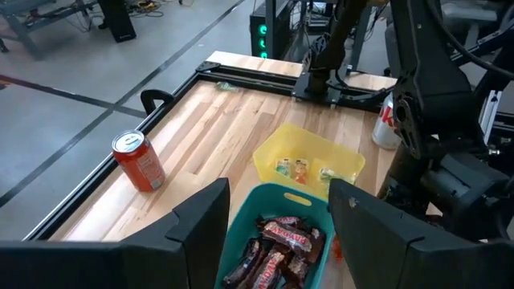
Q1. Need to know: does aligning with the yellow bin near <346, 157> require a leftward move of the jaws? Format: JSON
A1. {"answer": false}

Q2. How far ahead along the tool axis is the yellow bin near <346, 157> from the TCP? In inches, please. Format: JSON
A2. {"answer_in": 14.9}

